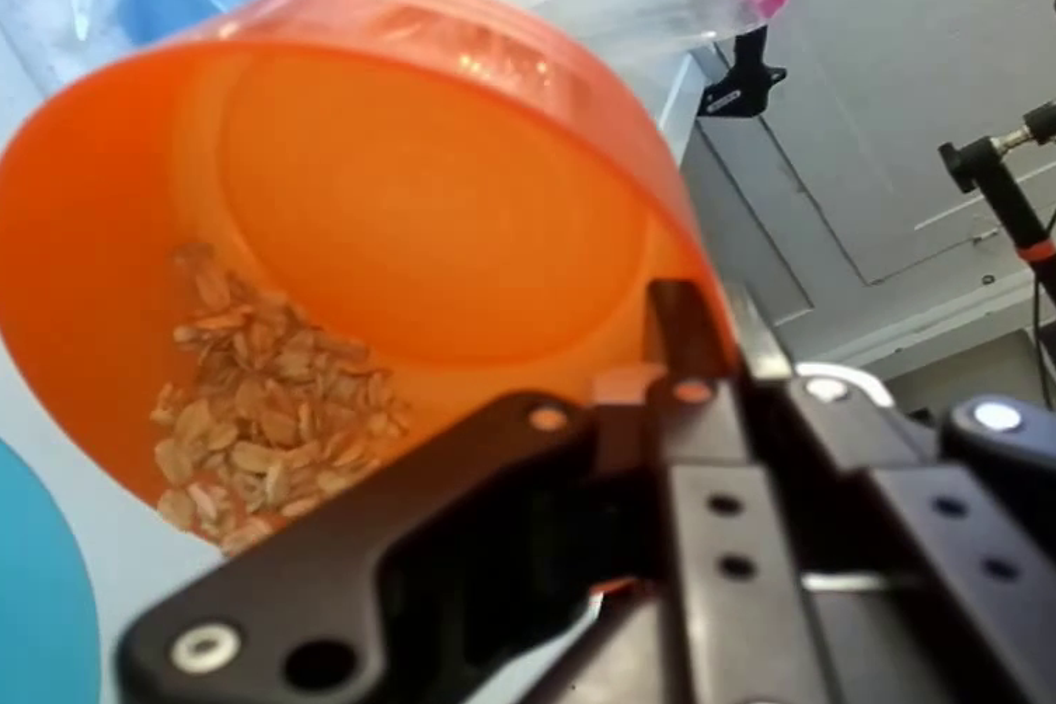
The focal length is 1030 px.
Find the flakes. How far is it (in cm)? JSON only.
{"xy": [274, 413], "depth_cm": 19.3}
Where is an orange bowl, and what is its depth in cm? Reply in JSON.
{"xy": [428, 204], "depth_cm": 18.9}
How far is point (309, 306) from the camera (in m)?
0.206
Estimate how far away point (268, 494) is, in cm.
18.5
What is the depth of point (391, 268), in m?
0.198
